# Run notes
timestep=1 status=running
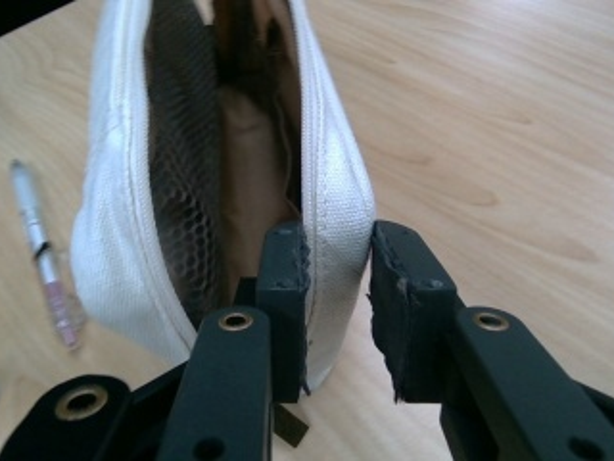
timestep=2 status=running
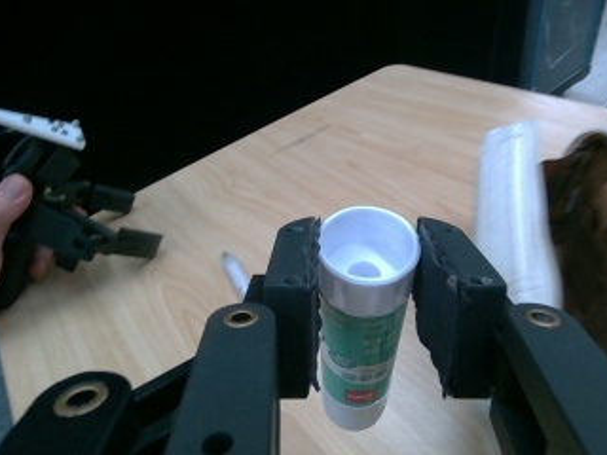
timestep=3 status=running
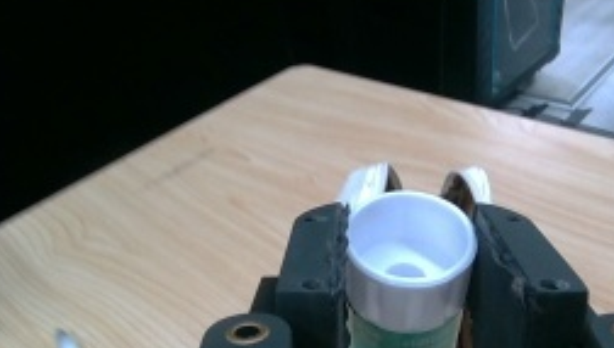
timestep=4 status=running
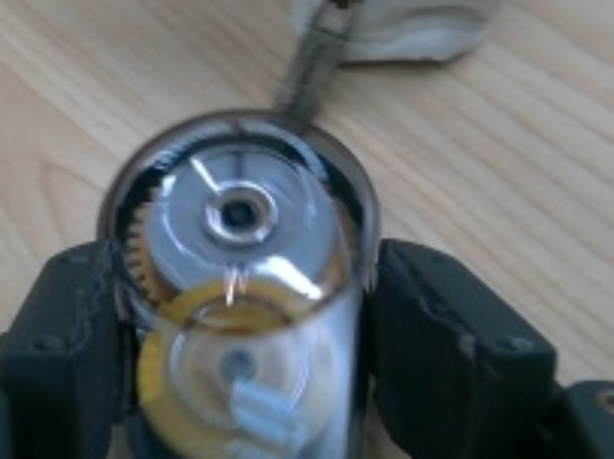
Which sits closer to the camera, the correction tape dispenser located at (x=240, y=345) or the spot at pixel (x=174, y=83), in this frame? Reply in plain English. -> The correction tape dispenser located at (x=240, y=345) sits closer.
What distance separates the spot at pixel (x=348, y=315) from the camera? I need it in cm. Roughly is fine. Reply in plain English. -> Depth: 9 centimeters.
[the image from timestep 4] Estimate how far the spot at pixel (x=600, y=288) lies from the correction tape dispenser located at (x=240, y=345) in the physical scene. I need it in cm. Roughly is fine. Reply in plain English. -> That's roughly 7 centimeters.
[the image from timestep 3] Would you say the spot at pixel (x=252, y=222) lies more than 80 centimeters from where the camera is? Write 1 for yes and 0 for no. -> 0
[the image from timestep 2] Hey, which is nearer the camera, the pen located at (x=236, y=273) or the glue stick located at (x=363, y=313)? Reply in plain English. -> I'd say the glue stick.
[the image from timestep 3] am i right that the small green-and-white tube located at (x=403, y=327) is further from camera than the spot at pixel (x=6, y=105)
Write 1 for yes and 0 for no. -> 0
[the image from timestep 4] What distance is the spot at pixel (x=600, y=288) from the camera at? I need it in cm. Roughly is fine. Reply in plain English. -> About 13 centimeters from the camera.
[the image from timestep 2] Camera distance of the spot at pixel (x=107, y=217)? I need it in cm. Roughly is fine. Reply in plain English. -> About 46 centimeters from the camera.
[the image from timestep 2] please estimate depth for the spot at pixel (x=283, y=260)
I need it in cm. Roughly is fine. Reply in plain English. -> The camera is 8 centimeters from the spot at pixel (x=283, y=260).
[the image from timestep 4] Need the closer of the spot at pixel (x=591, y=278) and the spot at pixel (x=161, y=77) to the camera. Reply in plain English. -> It's the spot at pixel (x=591, y=278).
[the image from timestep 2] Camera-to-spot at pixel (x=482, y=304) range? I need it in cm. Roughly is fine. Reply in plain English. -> Its depth is about 7 centimeters.
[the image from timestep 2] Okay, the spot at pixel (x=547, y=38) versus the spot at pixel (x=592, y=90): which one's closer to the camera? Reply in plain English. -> I'd say the spot at pixel (x=547, y=38).
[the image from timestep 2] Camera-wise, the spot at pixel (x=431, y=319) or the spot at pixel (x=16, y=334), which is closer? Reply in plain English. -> The spot at pixel (x=431, y=319) is closest.
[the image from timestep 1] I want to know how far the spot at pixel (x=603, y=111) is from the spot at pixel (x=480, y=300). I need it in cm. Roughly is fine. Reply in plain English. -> That's roughly 15 centimeters.
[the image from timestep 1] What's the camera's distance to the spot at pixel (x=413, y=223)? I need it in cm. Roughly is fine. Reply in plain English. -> The spot at pixel (x=413, y=223) sits about 21 centimeters away.
